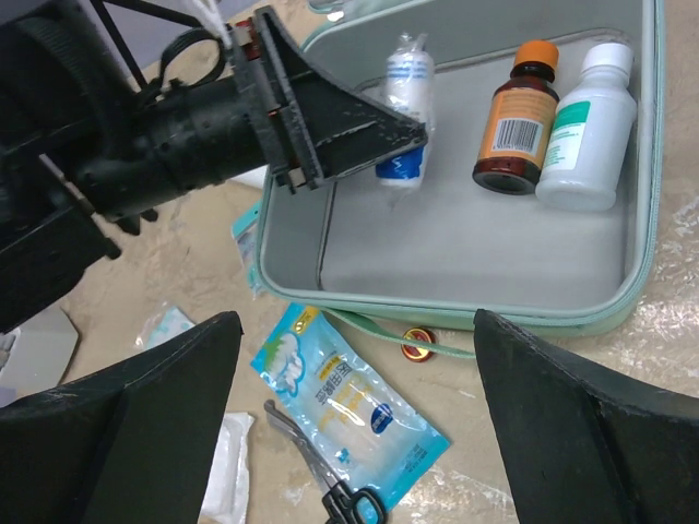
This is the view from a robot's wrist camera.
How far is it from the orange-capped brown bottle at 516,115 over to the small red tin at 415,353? 17.9 centimetres
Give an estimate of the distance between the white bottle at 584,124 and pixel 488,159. 5.8 centimetres
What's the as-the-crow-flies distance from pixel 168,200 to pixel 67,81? 8.0 centimetres
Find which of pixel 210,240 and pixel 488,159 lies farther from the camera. pixel 210,240
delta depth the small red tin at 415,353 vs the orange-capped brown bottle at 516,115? 4.6 centimetres
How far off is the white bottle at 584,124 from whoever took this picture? 25.2 centimetres
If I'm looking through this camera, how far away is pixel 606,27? 29.5 centimetres
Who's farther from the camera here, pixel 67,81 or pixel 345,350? pixel 345,350
